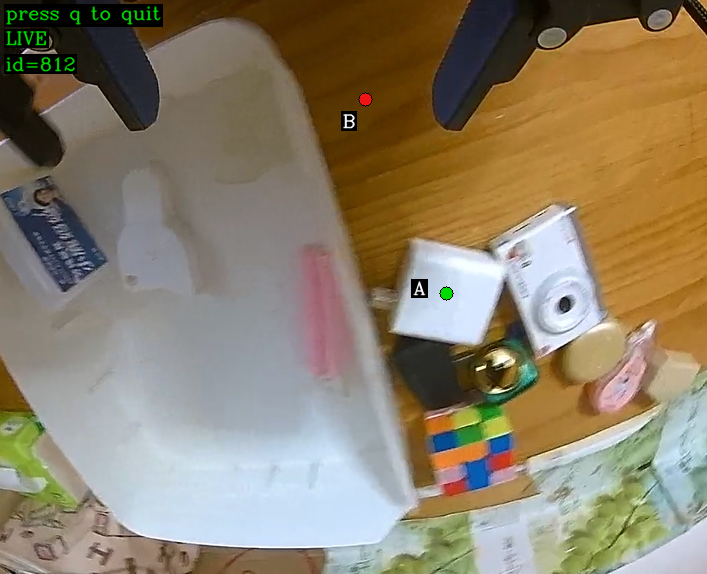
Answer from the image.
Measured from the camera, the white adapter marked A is 0.233m away.
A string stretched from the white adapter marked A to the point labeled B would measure 0.120m.
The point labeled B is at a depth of 0.220m.
